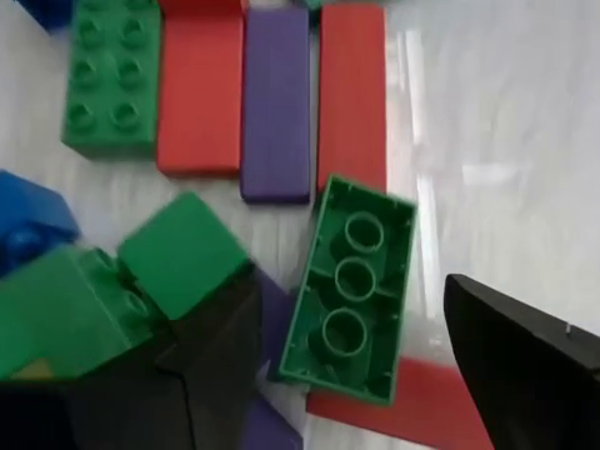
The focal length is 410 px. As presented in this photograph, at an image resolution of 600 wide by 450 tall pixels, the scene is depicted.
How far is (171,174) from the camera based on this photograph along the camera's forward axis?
0.152m

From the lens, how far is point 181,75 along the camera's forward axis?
0.491 feet

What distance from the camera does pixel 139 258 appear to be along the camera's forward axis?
124 millimetres

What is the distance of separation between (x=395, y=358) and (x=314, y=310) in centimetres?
2.7

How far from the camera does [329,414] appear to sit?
133 mm

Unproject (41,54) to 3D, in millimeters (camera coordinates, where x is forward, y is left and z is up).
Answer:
(171, 107, 71)

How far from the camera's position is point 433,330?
0.147 meters

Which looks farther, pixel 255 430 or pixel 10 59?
pixel 10 59

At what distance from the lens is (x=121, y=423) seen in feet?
0.137

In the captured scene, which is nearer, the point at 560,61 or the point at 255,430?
the point at 255,430

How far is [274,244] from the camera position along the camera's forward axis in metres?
0.154

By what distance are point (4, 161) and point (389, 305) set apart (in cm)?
15.7

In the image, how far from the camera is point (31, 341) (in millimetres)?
132

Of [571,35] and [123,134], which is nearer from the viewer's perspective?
[123,134]

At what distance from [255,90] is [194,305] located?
80 millimetres

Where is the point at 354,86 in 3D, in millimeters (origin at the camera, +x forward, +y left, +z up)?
(149, -20, 51)

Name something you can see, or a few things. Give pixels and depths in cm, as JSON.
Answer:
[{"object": "upside-down green block", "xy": [346, 294], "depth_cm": 12.1}]

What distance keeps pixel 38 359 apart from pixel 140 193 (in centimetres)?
6.6
